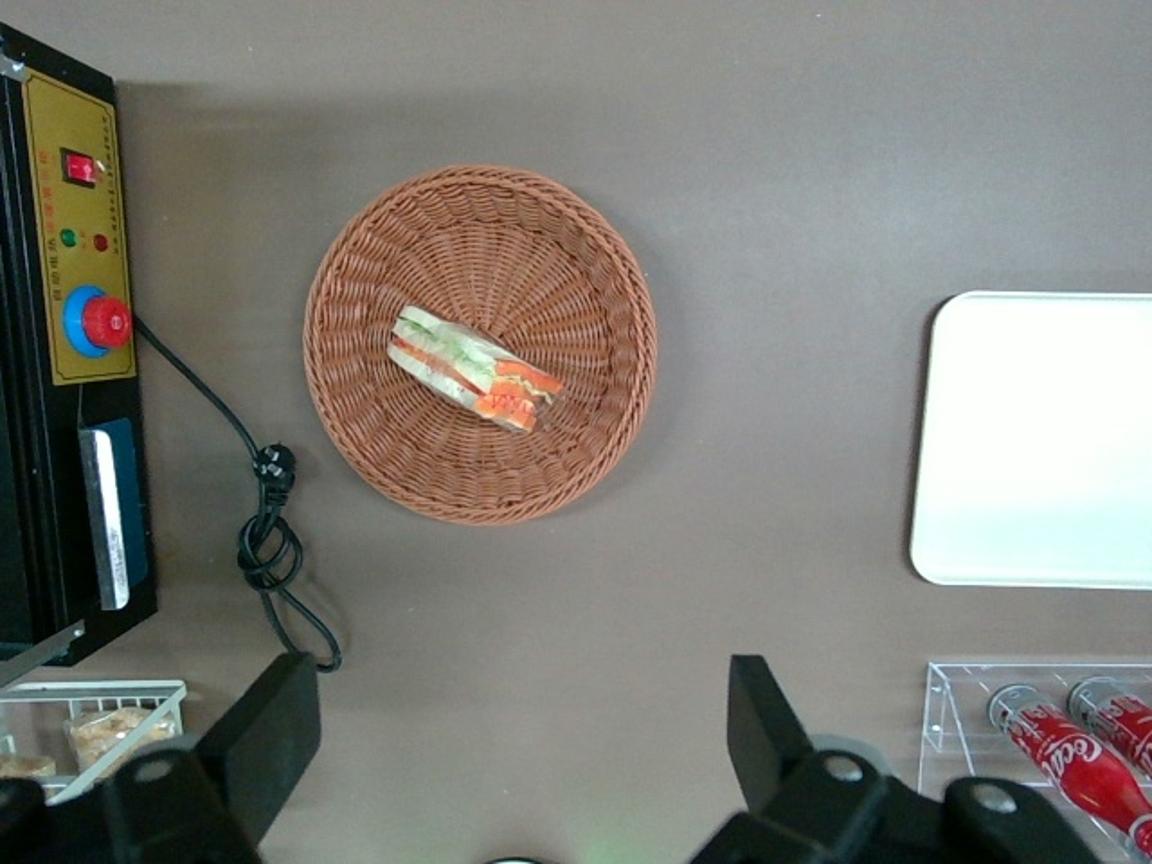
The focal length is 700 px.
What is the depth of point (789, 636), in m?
0.665
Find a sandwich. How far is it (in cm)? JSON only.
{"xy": [472, 368], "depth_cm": 51.7}
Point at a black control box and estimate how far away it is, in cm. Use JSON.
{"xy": [74, 323], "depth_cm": 54.7}
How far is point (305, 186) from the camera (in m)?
0.610
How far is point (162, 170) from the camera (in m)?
0.612
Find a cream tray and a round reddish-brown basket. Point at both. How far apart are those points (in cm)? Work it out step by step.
Cream tray: pixel (1046, 441), depth ≈ 62.2 cm
Round reddish-brown basket: pixel (540, 254), depth ≈ 59.9 cm
Gap in the image plane ≈ 48.0 cm
Depth gap = 62.2 - 59.9 = 2.3 cm
Straight-line distance = √(gap in the image plane² + depth gap²) = √(48.0² + 2.3²) = 48.1 cm
